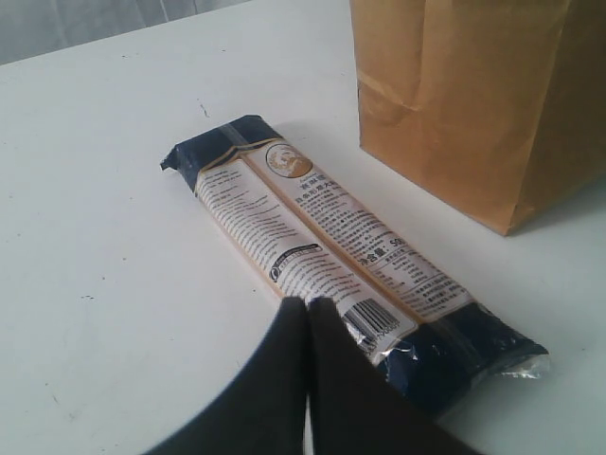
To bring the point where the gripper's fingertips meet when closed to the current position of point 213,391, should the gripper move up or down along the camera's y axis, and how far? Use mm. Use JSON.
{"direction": "down", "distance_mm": 66}

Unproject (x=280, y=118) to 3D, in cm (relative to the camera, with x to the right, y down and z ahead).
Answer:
(-2.0, -8.4, 44.4)

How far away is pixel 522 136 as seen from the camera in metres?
0.251

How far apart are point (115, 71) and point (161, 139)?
7.15 inches

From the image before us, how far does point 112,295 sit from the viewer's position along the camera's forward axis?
0.996 feet

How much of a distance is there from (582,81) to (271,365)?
0.231 meters

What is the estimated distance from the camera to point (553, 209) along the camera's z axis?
0.320m

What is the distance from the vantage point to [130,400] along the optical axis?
249 millimetres

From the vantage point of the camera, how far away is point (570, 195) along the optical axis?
32.5cm

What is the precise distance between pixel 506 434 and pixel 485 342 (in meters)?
0.042

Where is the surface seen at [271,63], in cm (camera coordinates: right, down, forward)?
(-3.4, -16.3, 53.2)

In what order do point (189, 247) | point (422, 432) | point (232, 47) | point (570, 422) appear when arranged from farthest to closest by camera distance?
point (232, 47) → point (189, 247) → point (570, 422) → point (422, 432)

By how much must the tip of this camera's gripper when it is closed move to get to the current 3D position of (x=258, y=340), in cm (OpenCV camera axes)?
(-2.6, 4.5, 14.7)

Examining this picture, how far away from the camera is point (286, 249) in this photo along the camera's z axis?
11.04 inches

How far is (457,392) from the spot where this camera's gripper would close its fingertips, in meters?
0.124

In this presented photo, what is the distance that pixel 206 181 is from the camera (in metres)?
0.338

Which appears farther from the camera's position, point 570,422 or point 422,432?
point 570,422

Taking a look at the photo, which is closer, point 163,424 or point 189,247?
point 163,424

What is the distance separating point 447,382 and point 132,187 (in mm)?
287

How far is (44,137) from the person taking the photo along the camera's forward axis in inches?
18.20

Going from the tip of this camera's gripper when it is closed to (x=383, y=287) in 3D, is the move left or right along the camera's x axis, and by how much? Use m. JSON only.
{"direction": "right", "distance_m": 0.041}

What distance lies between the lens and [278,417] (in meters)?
0.068

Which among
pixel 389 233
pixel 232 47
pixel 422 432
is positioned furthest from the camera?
pixel 232 47

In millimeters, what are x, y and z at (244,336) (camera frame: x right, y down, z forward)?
(-33, 75, 269)

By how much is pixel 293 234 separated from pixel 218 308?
0.212 ft

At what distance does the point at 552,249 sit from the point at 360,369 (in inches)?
10.13

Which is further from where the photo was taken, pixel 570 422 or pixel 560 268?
pixel 560 268
